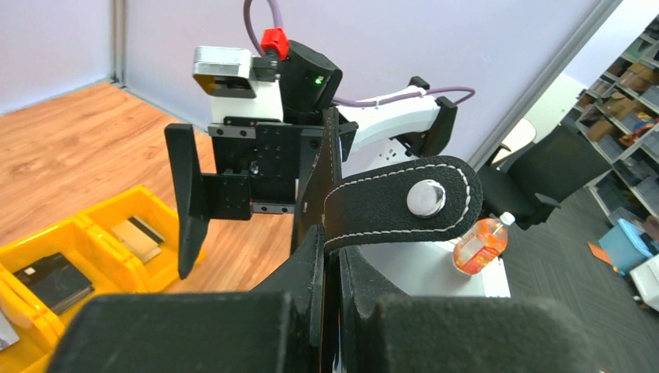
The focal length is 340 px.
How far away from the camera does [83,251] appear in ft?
1.823

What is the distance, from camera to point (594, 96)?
554.0cm

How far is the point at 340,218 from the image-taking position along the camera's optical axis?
9.9 centimetres

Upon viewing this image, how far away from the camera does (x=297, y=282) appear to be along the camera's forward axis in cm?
8.4

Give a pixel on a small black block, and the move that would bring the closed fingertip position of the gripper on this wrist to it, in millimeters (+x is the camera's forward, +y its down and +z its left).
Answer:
(50,281), offset (353, 120, 431)

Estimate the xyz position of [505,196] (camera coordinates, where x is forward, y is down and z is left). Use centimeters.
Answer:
(235.8, 4.9, -120.1)

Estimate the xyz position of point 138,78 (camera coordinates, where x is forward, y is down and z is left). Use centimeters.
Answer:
(99.0, -33.3, 58.6)

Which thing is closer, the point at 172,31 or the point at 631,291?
the point at 172,31

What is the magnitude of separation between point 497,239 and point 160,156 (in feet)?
2.864

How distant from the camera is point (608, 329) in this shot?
2512mm

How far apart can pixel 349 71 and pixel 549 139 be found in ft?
7.413

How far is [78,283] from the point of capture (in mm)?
516

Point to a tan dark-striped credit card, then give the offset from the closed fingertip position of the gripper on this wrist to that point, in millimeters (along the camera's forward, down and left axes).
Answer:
(136, 235), offset (477, 68, 374)

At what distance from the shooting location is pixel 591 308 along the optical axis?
8.585ft

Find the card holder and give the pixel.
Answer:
(329,203)

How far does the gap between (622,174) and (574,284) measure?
8.409ft

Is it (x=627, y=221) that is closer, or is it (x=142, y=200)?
(x=142, y=200)

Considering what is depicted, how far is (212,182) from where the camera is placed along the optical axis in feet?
0.983

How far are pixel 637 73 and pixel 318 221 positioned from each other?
6727mm

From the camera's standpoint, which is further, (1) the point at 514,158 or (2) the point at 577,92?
(2) the point at 577,92
